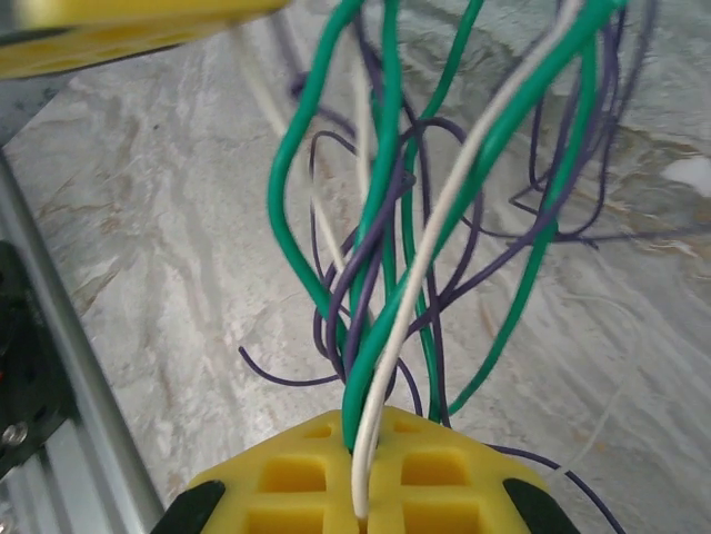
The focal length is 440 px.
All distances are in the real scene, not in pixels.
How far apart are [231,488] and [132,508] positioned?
0.217 m

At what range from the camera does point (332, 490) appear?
0.062 meters

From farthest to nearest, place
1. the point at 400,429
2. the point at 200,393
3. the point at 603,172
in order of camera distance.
the point at 200,393
the point at 603,172
the point at 400,429

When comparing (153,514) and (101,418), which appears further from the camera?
(101,418)

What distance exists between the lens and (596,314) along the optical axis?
0.184m

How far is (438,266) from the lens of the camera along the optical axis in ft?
0.719

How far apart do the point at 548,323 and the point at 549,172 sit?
0.251 feet

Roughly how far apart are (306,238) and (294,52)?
6.67 inches

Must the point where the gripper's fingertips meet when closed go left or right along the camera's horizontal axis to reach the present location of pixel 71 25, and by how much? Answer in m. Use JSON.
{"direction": "left", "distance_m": 0.036}

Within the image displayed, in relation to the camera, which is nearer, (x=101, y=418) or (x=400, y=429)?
(x=400, y=429)

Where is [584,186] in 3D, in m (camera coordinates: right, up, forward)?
(0.110, 0.039, 0.208)

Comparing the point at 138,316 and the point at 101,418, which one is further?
the point at 138,316

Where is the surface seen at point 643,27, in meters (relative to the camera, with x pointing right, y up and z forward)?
(0.154, 0.129, 0.230)

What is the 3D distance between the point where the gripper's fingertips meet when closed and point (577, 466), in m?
0.117

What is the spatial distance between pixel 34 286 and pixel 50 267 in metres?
0.018

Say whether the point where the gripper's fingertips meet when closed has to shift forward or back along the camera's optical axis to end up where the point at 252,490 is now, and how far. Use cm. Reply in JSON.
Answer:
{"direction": "back", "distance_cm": 3.1}

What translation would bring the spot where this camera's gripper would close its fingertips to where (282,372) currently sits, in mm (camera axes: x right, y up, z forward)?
(-40, -19, 134)

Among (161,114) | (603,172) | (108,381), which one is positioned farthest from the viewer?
(161,114)

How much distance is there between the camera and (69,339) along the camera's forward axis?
0.979 ft

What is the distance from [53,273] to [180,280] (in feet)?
0.438

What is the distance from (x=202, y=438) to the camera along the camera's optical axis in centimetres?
22.9

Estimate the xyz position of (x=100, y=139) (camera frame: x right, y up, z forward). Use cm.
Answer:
(-23.4, 11.6, 39.1)

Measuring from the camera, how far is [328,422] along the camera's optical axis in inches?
3.31

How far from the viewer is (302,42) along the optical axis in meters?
0.337

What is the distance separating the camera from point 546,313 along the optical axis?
0.191 m

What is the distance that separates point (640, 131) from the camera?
0.683 feet

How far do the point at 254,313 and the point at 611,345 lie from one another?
179 mm
